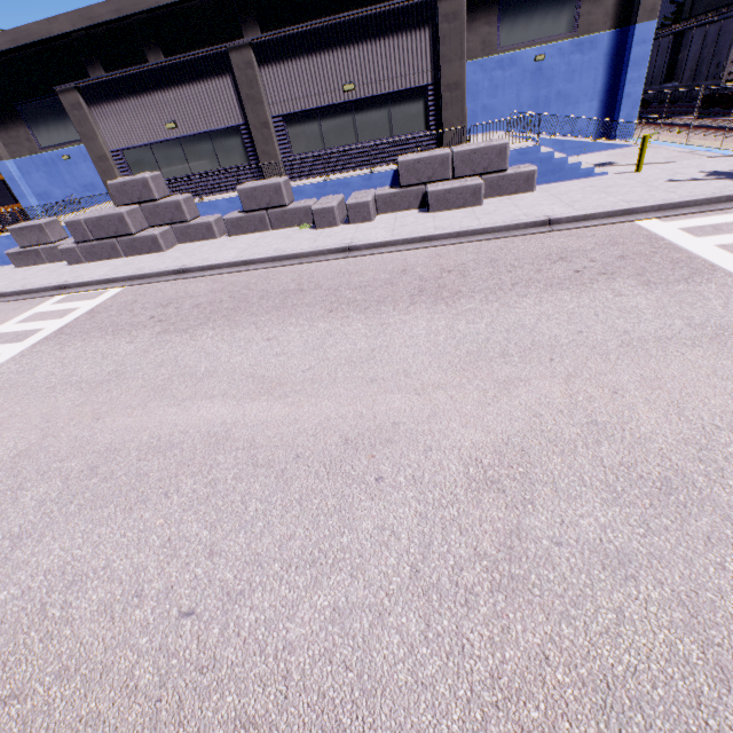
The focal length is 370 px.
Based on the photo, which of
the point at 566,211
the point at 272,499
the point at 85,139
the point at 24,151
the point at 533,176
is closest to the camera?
the point at 272,499

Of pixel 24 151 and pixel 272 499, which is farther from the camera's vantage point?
pixel 24 151

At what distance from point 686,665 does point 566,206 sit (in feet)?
39.2

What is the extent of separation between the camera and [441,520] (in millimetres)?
3746

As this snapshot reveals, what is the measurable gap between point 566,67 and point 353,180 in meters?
15.0

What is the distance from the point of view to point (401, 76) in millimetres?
14266

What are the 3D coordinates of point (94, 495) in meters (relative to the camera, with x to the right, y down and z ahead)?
(-3.59, 1.70, 4.83)

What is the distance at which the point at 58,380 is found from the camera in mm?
7762

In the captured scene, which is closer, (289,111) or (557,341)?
(557,341)

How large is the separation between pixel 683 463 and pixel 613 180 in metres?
13.3

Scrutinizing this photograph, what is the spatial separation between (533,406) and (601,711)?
3.08 metres

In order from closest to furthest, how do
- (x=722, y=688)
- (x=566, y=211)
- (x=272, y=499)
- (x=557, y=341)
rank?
(x=722, y=688) < (x=272, y=499) < (x=557, y=341) < (x=566, y=211)

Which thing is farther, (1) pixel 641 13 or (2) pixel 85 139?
(1) pixel 641 13

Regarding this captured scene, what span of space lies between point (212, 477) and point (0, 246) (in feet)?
74.6

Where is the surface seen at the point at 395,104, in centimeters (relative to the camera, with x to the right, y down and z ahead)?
(119, -1064, 1491)

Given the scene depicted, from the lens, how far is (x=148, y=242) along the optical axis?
1538 cm

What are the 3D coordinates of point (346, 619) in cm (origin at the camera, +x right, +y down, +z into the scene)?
(-17, 217, 314)

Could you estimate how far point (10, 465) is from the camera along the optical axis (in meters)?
5.64

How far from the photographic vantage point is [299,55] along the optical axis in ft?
46.8

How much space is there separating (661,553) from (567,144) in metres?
21.8

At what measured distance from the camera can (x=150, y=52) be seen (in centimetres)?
2100

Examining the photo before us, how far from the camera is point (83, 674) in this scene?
312cm

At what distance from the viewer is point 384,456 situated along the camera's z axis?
4.57m
